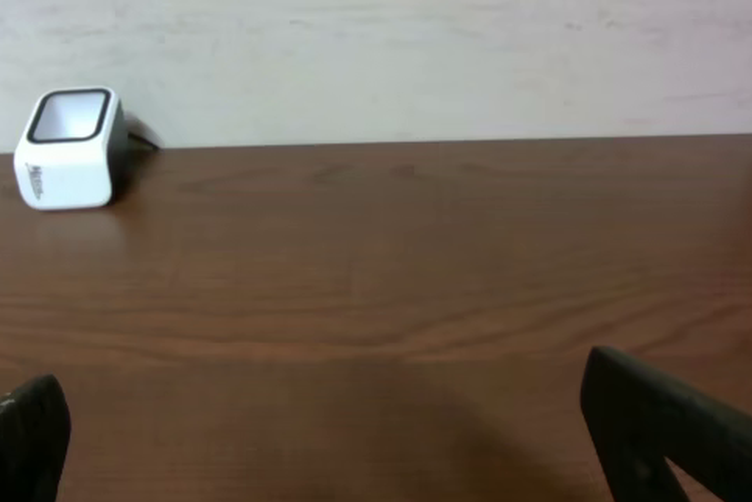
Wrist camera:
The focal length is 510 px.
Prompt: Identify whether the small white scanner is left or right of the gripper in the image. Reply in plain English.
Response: The side of the gripper that the small white scanner is on is the left.

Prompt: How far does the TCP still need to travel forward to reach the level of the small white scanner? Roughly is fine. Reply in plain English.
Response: The gripper's remaining advance to be level with the small white scanner is 378 millimetres.

